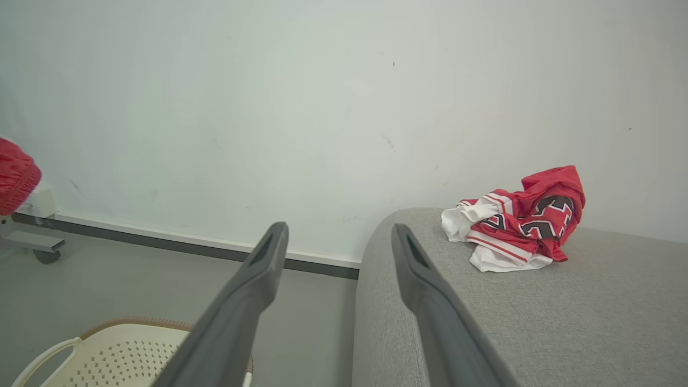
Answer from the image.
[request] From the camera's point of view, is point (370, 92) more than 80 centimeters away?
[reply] nope
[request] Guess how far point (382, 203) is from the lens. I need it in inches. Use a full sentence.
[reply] The distance between the lens and point (382, 203) is 27.4 inches.
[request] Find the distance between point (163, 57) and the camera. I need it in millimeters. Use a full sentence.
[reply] The z-distance from the camera to point (163, 57) is 576 millimeters.
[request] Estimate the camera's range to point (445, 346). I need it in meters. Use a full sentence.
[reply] Seen from the camera, point (445, 346) lies at a depth of 0.062 meters.
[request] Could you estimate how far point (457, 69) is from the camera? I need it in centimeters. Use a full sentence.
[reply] In camera coordinates, point (457, 69) has a depth of 53.6 centimeters.
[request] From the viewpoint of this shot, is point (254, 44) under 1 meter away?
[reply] yep
